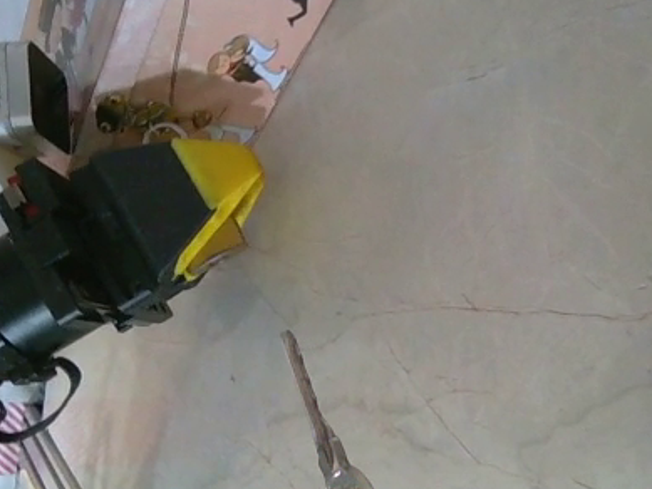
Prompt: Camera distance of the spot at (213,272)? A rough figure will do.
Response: It's 38 centimetres away.

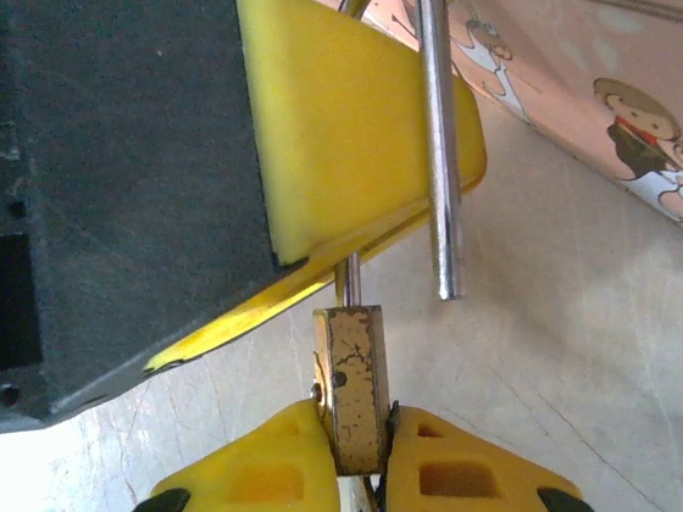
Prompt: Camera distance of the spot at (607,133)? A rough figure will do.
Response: It's 8 centimetres away.

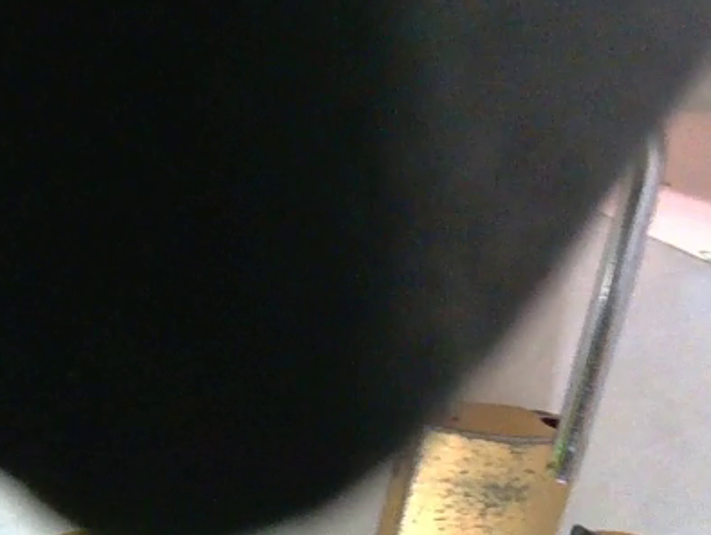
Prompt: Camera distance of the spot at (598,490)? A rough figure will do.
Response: It's 13 centimetres away.

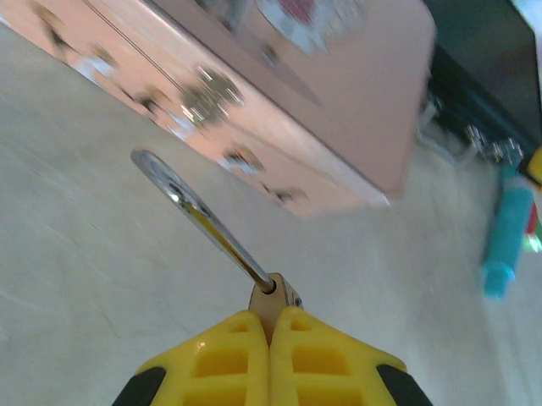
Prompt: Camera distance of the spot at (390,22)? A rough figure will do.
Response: It's 23 centimetres away.

